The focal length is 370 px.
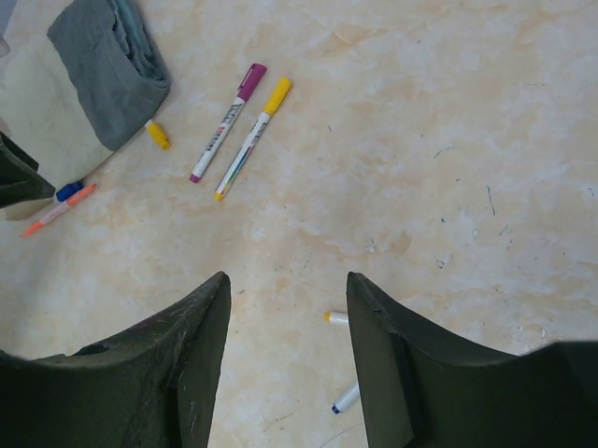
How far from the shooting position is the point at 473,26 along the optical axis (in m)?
0.314

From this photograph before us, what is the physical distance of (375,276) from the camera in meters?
0.308

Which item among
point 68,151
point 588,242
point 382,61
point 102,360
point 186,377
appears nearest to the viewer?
point 102,360

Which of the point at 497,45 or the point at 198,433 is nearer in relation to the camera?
the point at 198,433

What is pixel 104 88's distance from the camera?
1.369ft

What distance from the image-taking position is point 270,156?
363 millimetres

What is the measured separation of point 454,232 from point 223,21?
34.2 centimetres

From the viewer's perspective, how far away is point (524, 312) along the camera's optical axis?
0.872 feet

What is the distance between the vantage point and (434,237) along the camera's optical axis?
0.973 ft

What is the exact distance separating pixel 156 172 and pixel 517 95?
36.0 cm

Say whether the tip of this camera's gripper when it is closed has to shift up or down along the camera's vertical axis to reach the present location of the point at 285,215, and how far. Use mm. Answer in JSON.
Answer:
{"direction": "up", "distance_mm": 31}

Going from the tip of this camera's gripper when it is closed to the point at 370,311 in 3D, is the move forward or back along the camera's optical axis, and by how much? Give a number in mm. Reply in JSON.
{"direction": "back", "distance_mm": 49}

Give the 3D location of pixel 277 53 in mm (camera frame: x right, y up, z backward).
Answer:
(-22, 181, -381)

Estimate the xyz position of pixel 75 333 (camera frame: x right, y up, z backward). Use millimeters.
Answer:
(-256, -122, -414)

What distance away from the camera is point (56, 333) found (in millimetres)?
424

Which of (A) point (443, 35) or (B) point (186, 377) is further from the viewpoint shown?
(A) point (443, 35)

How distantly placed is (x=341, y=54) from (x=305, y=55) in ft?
0.126

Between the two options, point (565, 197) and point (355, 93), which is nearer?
point (565, 197)

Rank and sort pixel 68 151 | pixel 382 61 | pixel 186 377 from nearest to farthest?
pixel 186 377, pixel 382 61, pixel 68 151

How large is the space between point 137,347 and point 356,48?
1.151ft

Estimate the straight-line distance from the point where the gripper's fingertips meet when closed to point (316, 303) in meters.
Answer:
0.180

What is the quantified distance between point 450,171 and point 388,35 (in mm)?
146

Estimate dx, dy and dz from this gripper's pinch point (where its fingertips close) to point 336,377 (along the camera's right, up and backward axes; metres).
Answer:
(0.035, -0.106, -0.156)

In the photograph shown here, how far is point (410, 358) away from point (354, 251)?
0.250 m

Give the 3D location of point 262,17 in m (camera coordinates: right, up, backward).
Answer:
(-0.040, 0.229, -0.396)

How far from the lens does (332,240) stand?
0.326 meters

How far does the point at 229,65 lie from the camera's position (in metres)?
0.400
